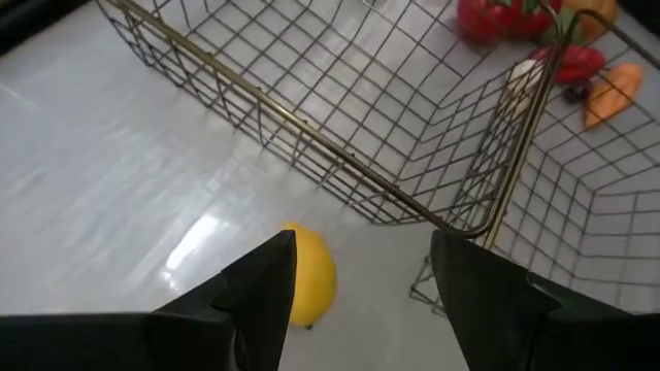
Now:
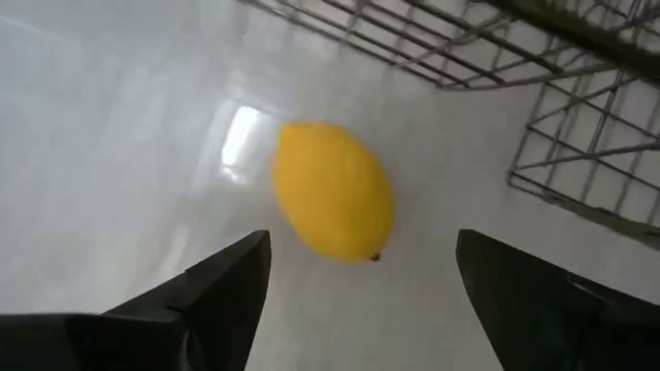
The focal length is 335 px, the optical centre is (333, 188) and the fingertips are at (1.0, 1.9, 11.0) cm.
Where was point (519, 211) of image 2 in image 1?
[415, 317]
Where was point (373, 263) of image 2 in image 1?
[307, 331]
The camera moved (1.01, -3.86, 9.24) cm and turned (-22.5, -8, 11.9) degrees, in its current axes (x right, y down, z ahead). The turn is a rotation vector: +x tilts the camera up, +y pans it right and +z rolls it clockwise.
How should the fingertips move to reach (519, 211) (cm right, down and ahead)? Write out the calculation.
In image 1: (415, 317)
Lens distortion: small
With the camera's turn undone = (415, 317) rotated by (22.5, 8, -11.9) degrees = (472, 159)
Disparity in y = 159 - 211 = -52 px
Pixels from centre = 159 - 188 = -29 px
Depth = (focal length * move down - pixels from centre * move ahead) / disparity = (335 * (-3.86) - (-29) * 9.24) / (-52) = (-1293.1 - (-267.96)) / (-52) = -1025.14 / (-52) = 19.7 cm
Right of the camera = (x - centre x) * depth / focal length = (519 - 333) * 19.7 / 335 = 10.9 cm
Down from the camera = (y - centre y) * depth / focal length = (211 - 188) * 19.7 / 335 = 1.4 cm
From the fingertips = (right, down, depth) - fingertips = (10.9, 1.4, 19.7) - (1.0, 1.9, 11.0) = (9.9, -0.5, 8.7) cm
Between the fingers? no
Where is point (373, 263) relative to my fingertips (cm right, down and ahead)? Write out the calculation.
In image 1: (307, 331)
Lens distortion: small
With the camera's turn undone = (307, 331) rotated by (22.5, 8, -11.9) degrees = (369, 190)
Disparity in y = 190 - 263 = -73 px
Pixels from centre = 190 - 188 = 2 px
Depth = (focal length * move down - pixels from centre * move ahead) / disparity = (335 * (-3.86) - 2 * 9.24) / (-73) = (-1293.1 - 18.48) / (-73) = -1311.58 / (-73) = 18.0 cm
Right of the camera = (x - centre x) * depth / focal length = (373 - 333) * 18.0 / 335 = 2.1 cm
Down from the camera = (y - centre y) * depth / focal length = (263 - 188) * 18.0 / 335 = 4.0 cm
From the fingertips = (right, down, depth) - fingertips = (2.1, 4.0, 18.0) - (1.0, 1.9, 11.0) = (1.1, 2.1, 7.0) cm
Between the fingers? no
